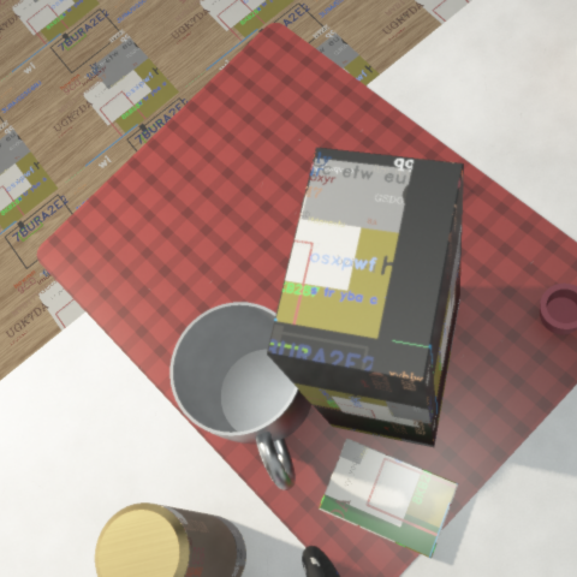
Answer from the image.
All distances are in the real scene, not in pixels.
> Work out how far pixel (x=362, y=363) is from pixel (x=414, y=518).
21 cm.
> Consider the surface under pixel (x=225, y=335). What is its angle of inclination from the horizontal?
85 degrees.
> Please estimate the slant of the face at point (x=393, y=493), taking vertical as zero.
90 degrees.
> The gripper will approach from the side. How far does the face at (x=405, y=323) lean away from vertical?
90 degrees.
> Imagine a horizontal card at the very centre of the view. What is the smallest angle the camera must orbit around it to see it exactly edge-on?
68 degrees.
